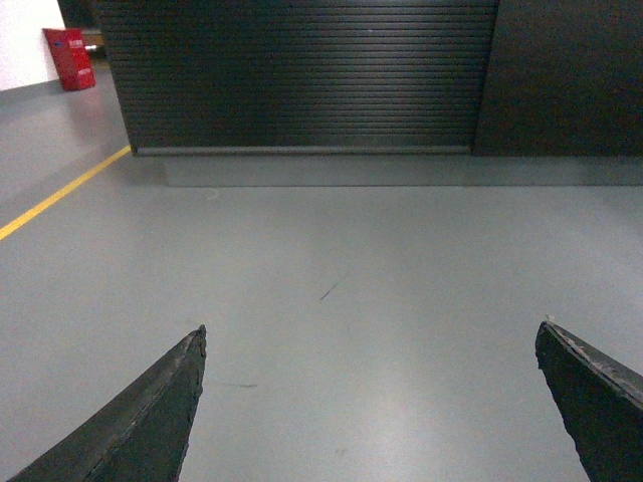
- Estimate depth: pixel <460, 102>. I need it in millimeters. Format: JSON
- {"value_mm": 1456}
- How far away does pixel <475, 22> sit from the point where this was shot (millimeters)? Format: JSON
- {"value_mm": 1322}
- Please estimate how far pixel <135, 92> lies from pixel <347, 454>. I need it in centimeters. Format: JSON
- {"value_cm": 146}
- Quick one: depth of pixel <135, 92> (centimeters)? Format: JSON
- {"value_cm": 150}
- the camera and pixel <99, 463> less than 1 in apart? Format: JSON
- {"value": false}
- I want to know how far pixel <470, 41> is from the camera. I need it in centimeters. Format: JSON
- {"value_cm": 135}
